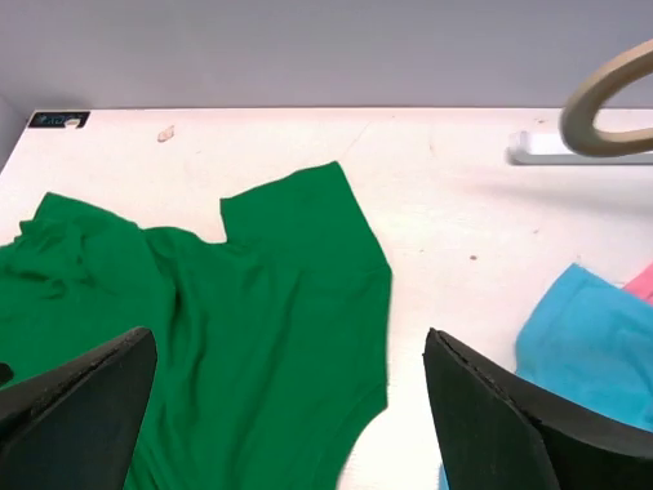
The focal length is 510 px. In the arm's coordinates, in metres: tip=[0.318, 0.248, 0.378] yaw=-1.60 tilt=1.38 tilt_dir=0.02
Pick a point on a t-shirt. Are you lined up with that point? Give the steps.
T-shirt: pixel (220, 343)
Going straight down, the gripper lands at: (394, 485)
Offset right in the image: about -0.181 m
Offset up in the image: about 0.151 m
Image right, in the arm's axes = (cos(yaw), sin(yaw)) = (cos(-1.60), sin(-1.60)) = (-0.029, -1.000)
Image up, in the arm's axes = (-sin(yaw), cos(yaw)) = (1.000, -0.029)
Move = offset right * image right + offset up * image up = -0.181 * (-0.029, -1.000) + 0.151 * (1.000, -0.029) = (0.156, 0.177) m
Goal = tip + move = (0.318, 0.248) + (0.156, 0.177) = (0.474, 0.425) m
Length of the move = sqrt(0.156^2 + 0.177^2) = 0.236 m
Lined up (within 0.02 m)? 0.236 >= 0.02, so no
